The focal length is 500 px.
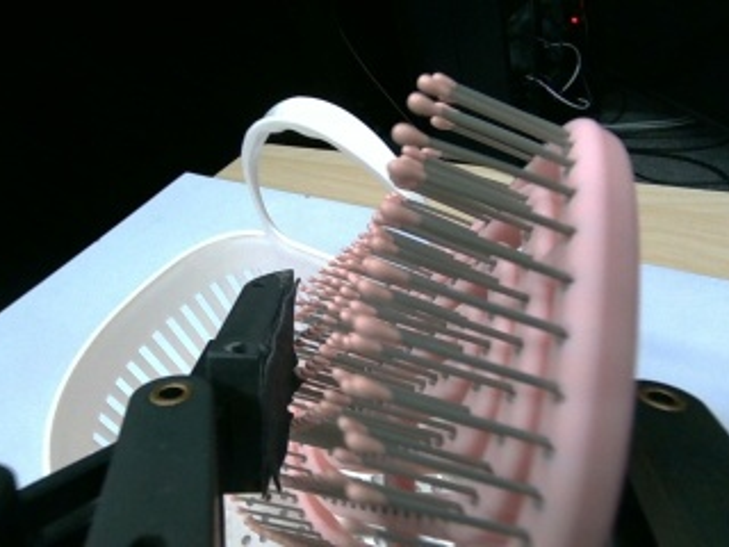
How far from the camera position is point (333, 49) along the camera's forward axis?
4.118ft

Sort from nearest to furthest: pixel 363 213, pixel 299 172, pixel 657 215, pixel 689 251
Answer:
pixel 689 251 → pixel 657 215 → pixel 363 213 → pixel 299 172

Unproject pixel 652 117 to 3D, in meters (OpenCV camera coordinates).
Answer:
(0.875, -0.476, 1.550)

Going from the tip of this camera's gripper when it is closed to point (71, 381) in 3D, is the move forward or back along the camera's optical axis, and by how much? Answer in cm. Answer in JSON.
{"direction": "forward", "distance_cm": 5.3}

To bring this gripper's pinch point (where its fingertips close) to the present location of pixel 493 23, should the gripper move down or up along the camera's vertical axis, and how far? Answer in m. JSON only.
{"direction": "up", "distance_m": 0.571}

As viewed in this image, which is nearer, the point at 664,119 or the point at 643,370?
the point at 643,370

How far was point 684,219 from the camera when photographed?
0.307 meters

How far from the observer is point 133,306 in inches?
7.56

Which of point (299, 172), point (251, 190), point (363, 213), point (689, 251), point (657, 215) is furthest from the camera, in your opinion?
point (299, 172)

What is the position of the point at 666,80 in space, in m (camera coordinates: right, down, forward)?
(0.850, -0.544, 1.440)

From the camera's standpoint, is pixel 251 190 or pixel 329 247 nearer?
pixel 251 190

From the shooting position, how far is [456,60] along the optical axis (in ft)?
3.990

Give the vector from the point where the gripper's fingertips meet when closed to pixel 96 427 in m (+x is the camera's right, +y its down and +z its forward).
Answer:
(-0.097, 0.048, 0.056)

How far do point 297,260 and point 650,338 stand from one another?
163 mm

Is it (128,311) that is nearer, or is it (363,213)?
(128,311)

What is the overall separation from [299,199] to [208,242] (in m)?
0.209

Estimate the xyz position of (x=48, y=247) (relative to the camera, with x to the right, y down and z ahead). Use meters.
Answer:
(-0.612, -0.051, 0.922)

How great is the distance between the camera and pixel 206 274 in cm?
21.2

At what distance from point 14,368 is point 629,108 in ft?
5.749

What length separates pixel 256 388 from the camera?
0.253 ft

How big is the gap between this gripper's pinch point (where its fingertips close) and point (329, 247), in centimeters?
23.6

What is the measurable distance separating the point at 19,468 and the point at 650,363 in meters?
0.345

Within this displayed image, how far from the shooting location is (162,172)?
1037mm

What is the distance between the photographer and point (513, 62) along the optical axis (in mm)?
1238

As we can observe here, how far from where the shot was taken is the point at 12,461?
28.9cm

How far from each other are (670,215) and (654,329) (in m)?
0.115

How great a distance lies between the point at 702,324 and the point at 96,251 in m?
0.474
